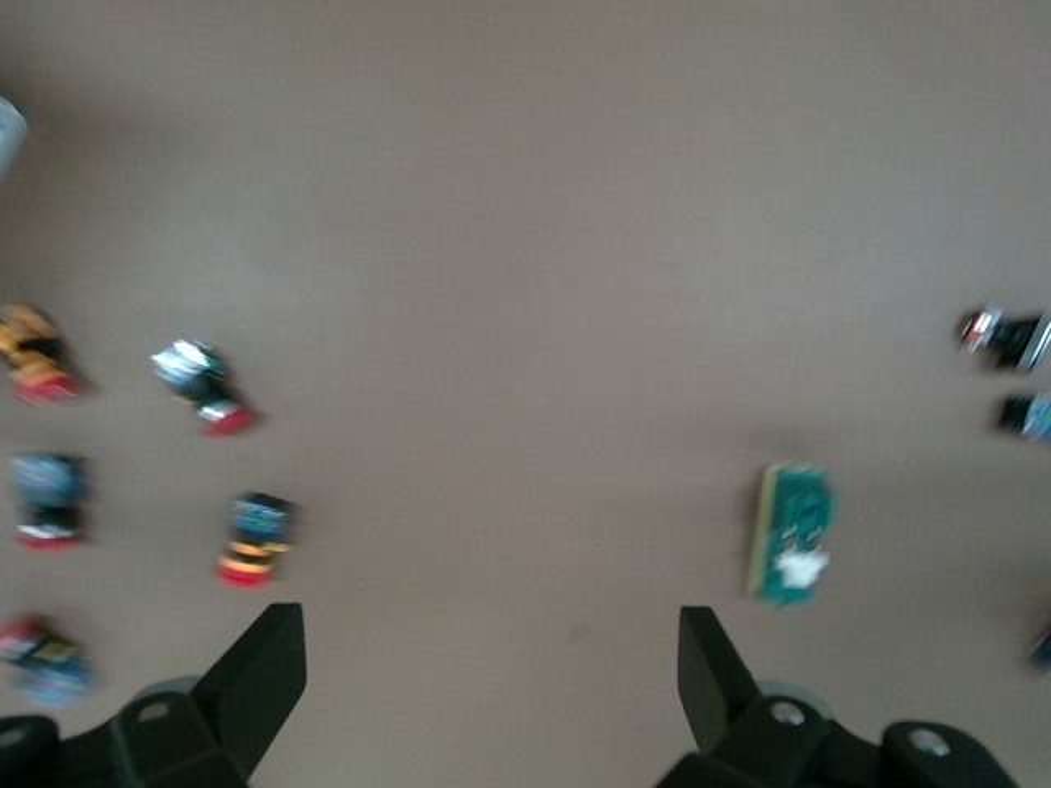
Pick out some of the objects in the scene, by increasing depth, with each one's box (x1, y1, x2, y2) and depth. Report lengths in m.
1. small toy figure: [0, 302, 79, 405]; 0.521 m
2. small toy figure: [151, 340, 255, 437]; 0.527 m
3. small toy figure: [11, 455, 84, 550]; 0.530 m
4. small toy figure: [217, 492, 291, 586]; 0.535 m
5. small toy figure: [749, 465, 834, 604]; 0.548 m
6. small toy figure: [0, 616, 92, 706]; 0.552 m
7. small toy figure: [962, 305, 1051, 373]; 0.569 m

